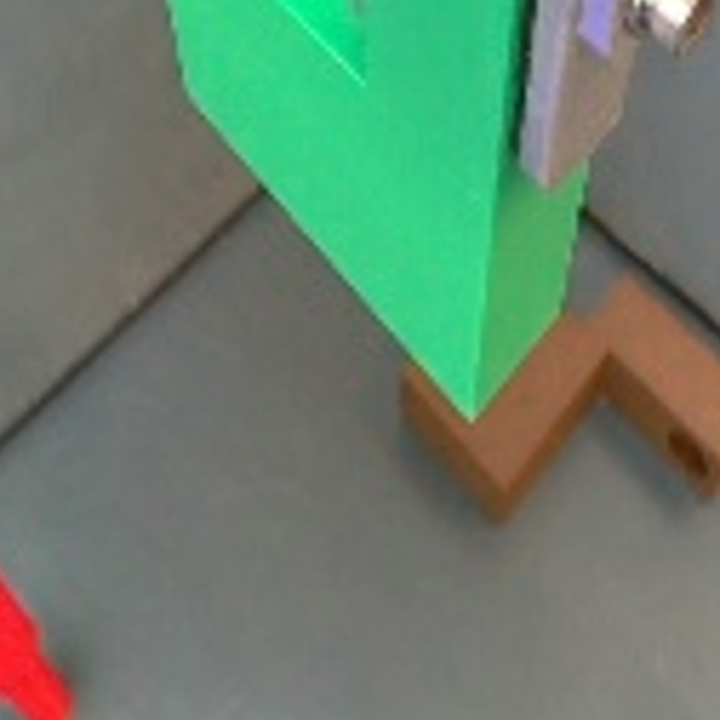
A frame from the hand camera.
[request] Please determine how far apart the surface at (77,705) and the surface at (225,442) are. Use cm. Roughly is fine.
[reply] The surface at (225,442) lies at a distance from the surface at (77,705) of about 10 cm.
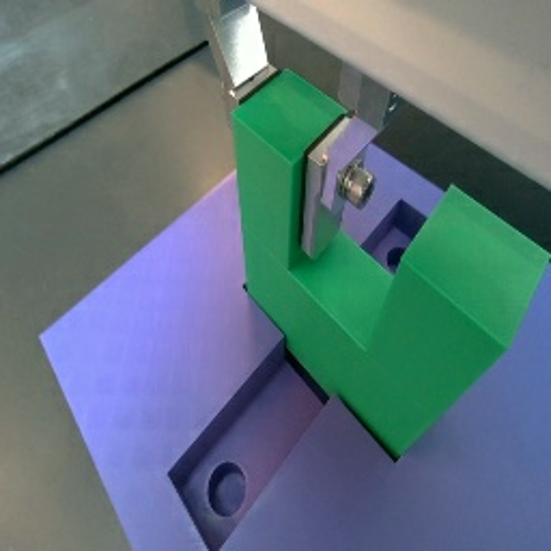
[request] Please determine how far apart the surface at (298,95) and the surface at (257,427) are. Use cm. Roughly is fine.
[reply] The surface at (257,427) lies at a distance from the surface at (298,95) of about 12 cm.
